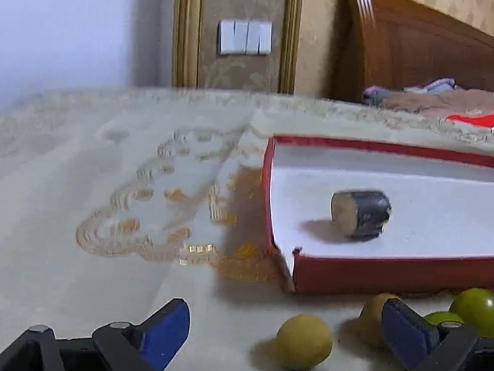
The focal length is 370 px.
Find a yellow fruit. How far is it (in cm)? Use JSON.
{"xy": [303, 341], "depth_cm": 16.4}
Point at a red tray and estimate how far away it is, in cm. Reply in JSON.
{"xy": [434, 277], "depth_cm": 21.5}
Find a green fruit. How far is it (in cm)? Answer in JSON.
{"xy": [477, 310], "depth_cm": 17.7}
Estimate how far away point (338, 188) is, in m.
0.344
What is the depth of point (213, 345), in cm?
17.7
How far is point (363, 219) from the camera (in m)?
0.258
